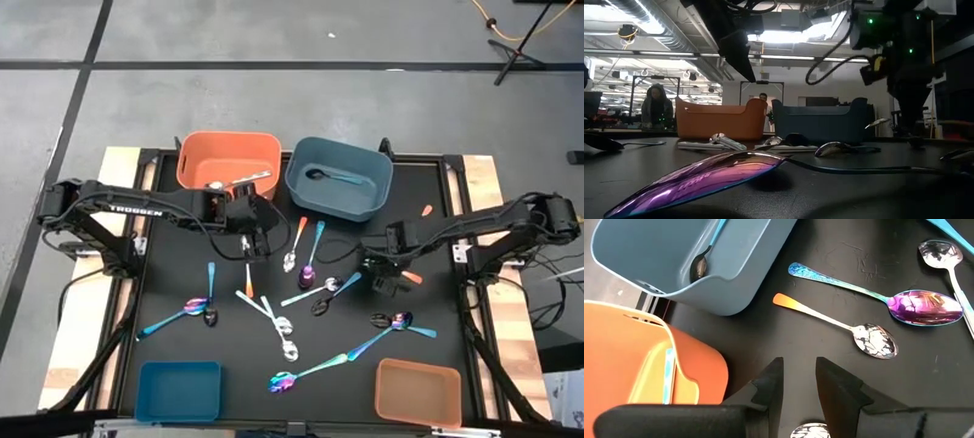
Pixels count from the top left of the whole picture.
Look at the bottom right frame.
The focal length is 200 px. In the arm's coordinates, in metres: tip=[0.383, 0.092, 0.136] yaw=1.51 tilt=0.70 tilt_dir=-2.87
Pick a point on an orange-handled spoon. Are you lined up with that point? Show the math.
Orange-handled spoon: pixel (840, 323)
Where the gripper would land if lowered vertically: (821, 380)
Error right in the image ≈ 0.029 m
Error up in the image ≈ 0.066 m
Image right, in the arm's axes = (cos(yaw), sin(yaw)) = (cos(1.51), sin(1.51)) = (0.061, 0.998)
Image up, in the arm's axes = (-sin(yaw), cos(yaw)) = (-0.998, 0.061)
Move = error right * image right + error up * image up = 0.029 * (0.061, 0.998) + 0.066 * (-0.998, 0.061) = (-0.064, 0.033) m
New position = tip + move = (0.383, 0.092) + (-0.064, 0.033) = (0.319, 0.125) m
Length of the move = sqrt((-0.064)^2 + 0.033^2) = 0.072 m
Lined up (within 0.02 m)? 0.072 >= 0.02, so no
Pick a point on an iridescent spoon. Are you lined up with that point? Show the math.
Iridescent spoon: pixel (885, 299)
Where the gripper would land if lowered vertically: (821, 380)
Error right in the image ≈ 0.084 m
Error up in the image ≈ 0.092 m
Image right, in the arm's axes = (cos(yaw), sin(yaw)) = (cos(1.51), sin(1.51)) = (0.061, 0.998)
Image up, in the arm's axes = (-sin(yaw), cos(yaw)) = (-0.998, 0.061)
Move = error right * image right + error up * image up = 0.084 * (0.061, 0.998) + 0.092 * (-0.998, 0.061) = (-0.087, 0.089) m
New position = tip + move = (0.383, 0.092) + (-0.087, 0.089) = (0.296, 0.181) m
Length of the move = sqrt((-0.087)^2 + 0.089^2) = 0.124 m
Lined up (within 0.02 m)? 0.124 >= 0.02, so no
